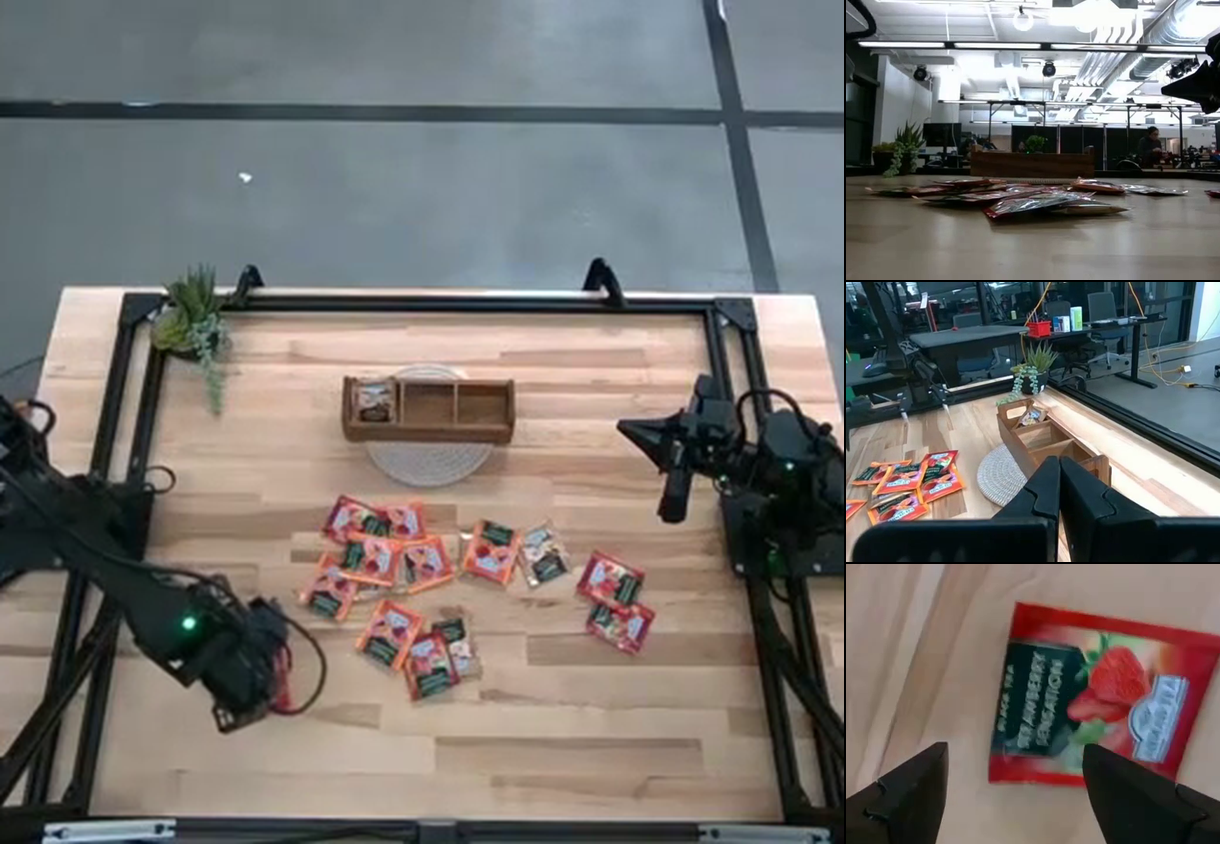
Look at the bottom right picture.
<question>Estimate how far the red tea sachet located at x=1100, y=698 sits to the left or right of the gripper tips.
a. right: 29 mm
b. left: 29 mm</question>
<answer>a.</answer>
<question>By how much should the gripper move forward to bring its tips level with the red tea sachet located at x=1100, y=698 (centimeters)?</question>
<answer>1.0 cm</answer>
